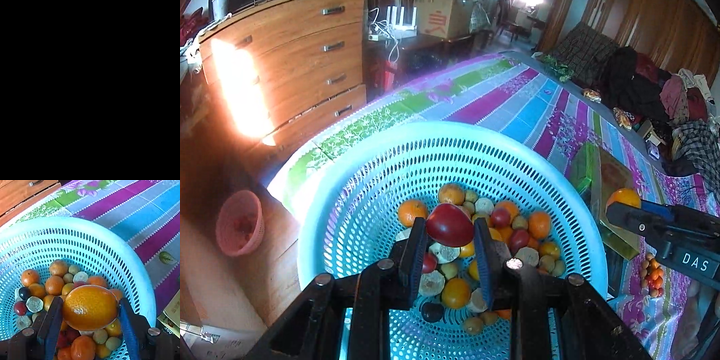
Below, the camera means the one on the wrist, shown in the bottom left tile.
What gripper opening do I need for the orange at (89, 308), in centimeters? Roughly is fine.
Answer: about 4 centimeters
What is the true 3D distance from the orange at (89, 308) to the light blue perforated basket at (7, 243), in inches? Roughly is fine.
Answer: about 11 inches
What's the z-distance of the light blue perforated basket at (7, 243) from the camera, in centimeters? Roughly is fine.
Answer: about 30 centimeters
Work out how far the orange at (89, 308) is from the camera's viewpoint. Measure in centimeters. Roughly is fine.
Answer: about 10 centimeters
